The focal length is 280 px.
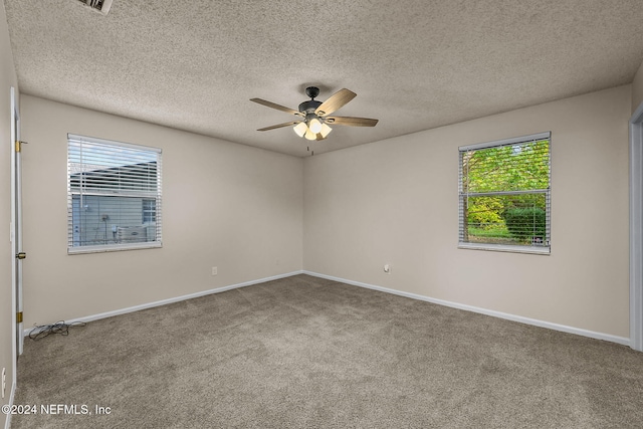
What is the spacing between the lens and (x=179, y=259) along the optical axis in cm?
409

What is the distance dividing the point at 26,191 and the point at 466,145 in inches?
199

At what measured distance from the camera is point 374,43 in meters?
2.05

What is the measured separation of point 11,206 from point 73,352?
58.8 inches

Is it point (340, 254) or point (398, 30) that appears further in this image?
point (340, 254)

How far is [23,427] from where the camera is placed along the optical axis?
1.66 metres

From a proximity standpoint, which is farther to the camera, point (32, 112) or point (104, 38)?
point (32, 112)

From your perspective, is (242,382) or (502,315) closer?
(242,382)

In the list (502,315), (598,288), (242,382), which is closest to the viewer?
(242,382)

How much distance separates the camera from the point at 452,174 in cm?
382

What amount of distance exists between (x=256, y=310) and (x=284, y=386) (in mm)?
1695

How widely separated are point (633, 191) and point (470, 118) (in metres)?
1.72

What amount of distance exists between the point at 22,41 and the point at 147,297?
2.92m

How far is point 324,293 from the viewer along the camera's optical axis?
4.45m

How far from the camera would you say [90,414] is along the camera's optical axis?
5.87ft

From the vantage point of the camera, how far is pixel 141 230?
3781 millimetres

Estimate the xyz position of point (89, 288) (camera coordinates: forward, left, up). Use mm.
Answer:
(3309, 2712, -871)

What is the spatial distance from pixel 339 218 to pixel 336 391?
348cm

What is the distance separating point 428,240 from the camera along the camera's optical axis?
408 cm

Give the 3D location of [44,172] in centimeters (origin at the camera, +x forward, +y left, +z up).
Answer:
(304, 298, 45)

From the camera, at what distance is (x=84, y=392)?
2.00 metres

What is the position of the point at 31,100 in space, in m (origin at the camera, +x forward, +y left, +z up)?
(2.95, 3.02, 1.18)

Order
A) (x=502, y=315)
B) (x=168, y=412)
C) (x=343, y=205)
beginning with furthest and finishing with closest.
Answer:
1. (x=343, y=205)
2. (x=502, y=315)
3. (x=168, y=412)
